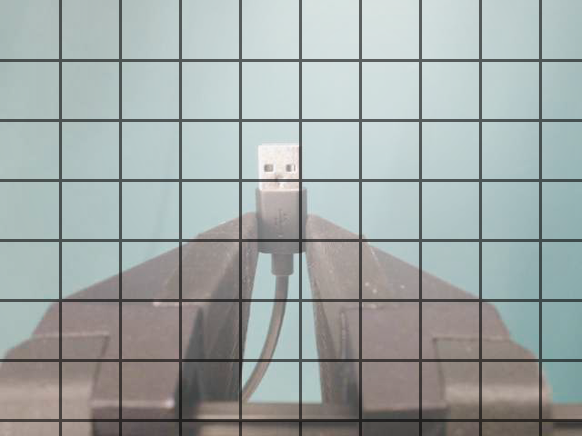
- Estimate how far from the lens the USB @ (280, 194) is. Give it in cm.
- Somewhere near 15.9 centimetres.
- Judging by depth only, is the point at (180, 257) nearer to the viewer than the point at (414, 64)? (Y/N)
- Y
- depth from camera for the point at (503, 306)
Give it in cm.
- About 31.8 centimetres.
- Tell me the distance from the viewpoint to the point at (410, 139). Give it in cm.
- Roughly 29.2 centimetres.
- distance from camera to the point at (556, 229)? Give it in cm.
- Maybe 32.4 centimetres.
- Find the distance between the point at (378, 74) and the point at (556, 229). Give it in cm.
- Roughly 13.4 centimetres.
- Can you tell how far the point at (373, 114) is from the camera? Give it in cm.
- Somewhere near 28.4 centimetres.
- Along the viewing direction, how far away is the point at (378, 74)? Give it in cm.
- 28.3 centimetres, roughly.
